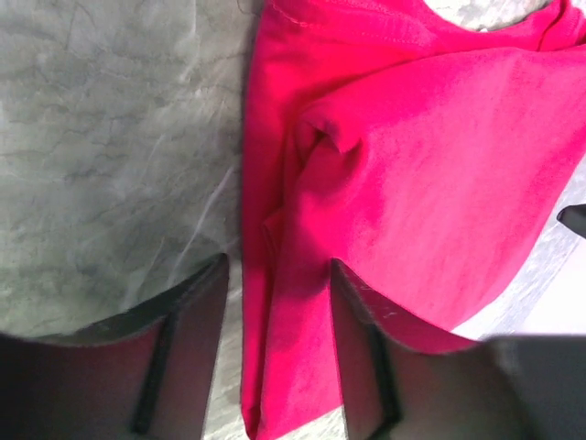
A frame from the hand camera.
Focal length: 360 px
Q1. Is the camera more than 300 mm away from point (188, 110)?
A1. no

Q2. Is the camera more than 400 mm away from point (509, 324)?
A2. yes

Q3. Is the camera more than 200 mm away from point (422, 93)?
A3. no

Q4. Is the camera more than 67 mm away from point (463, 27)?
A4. yes

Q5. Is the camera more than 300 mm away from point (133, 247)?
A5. no

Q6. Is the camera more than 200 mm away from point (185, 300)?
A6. no

